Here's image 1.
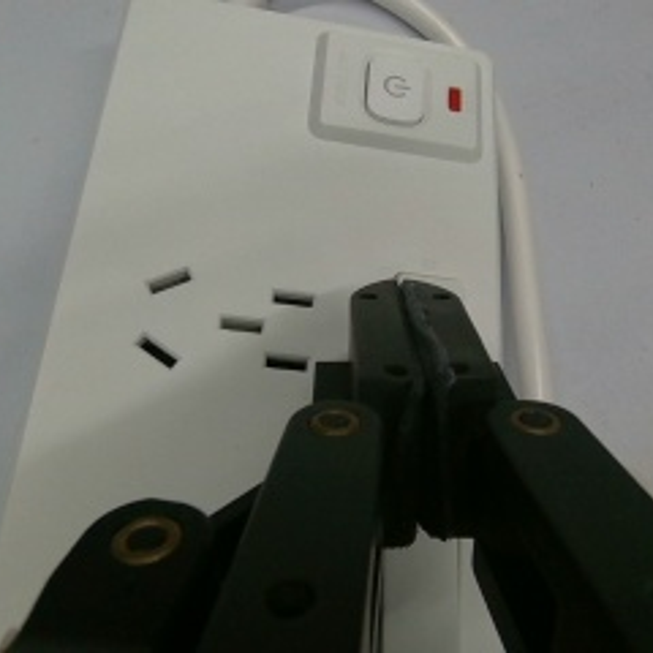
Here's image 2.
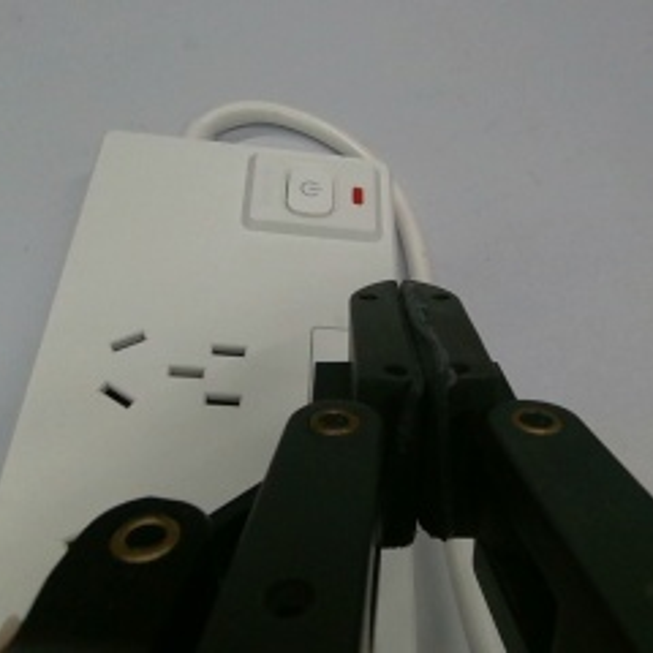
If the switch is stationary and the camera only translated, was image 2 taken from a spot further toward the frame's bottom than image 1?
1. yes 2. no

2

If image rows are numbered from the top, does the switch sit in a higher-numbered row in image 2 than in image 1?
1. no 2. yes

2

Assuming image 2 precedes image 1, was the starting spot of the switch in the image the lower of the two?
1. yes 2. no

1

